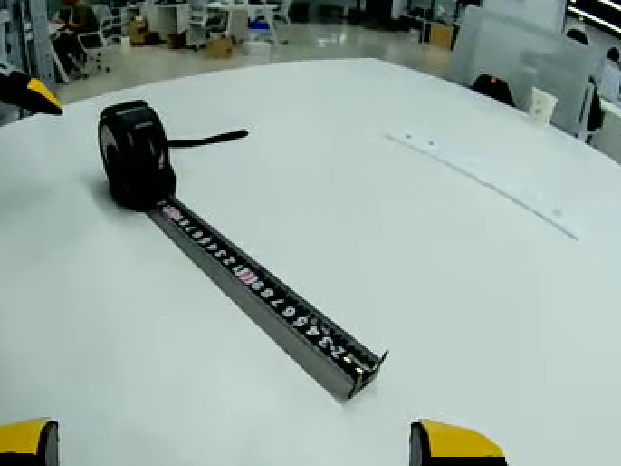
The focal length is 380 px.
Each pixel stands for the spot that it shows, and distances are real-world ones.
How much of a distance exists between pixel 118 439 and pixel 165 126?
42.0cm

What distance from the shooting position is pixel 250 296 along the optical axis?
232 mm

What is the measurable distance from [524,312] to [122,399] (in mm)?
282

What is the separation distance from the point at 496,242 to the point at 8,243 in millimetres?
438

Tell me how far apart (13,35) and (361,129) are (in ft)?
4.652

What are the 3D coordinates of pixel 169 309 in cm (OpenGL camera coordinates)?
(-8.6, -4.8, -22.2)

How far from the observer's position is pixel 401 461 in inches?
6.45

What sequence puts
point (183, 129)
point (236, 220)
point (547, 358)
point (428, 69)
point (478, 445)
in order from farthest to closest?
point (428, 69) > point (183, 129) > point (236, 220) > point (547, 358) > point (478, 445)

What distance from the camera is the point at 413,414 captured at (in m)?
0.187

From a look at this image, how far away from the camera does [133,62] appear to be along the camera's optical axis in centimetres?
367.9

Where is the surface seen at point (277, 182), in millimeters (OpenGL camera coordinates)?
(-31, 49, -371)

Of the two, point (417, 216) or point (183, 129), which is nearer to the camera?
point (417, 216)

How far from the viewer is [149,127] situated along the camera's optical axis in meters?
0.281

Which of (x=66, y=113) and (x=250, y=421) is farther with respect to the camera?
(x=66, y=113)

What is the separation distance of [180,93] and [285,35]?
14.874 ft

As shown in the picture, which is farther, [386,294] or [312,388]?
[386,294]

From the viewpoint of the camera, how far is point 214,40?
388.8 cm

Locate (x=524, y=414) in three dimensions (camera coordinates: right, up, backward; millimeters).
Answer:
(137, -107, -191)

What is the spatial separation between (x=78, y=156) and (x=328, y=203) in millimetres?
294

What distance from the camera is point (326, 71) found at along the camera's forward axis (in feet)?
2.776

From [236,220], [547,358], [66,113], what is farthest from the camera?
[66,113]

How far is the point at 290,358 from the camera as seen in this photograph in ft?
0.681

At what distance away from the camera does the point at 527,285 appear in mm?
290
